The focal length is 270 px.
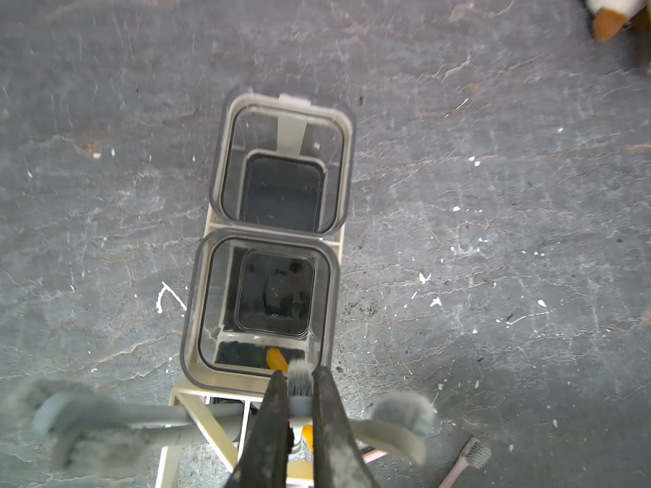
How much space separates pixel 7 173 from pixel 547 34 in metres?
0.567

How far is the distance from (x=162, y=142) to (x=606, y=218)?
1.506 ft

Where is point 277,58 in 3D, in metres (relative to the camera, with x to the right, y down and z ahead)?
(-0.050, -0.176, 0.268)

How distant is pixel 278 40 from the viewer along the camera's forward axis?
269 mm

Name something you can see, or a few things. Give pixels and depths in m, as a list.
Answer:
- grey toothbrush [301,404]: 0.091 m

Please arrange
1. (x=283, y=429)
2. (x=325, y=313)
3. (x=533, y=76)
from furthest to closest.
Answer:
(x=533, y=76) > (x=325, y=313) > (x=283, y=429)

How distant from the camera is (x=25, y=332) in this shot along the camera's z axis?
21.1 centimetres

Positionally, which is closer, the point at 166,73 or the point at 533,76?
the point at 166,73

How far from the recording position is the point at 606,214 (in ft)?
1.040

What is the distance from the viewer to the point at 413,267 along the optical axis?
10.83 inches

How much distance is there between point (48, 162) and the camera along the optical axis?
0.732 ft

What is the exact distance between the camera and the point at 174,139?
0.244 meters

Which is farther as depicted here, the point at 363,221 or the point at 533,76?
the point at 533,76

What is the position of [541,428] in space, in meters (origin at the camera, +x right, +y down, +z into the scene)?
(0.202, 0.163, 0.285)

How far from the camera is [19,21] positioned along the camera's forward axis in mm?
226

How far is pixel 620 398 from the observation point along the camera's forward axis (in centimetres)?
30.2

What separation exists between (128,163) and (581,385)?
1.568 ft

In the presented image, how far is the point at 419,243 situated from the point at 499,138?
14.0cm
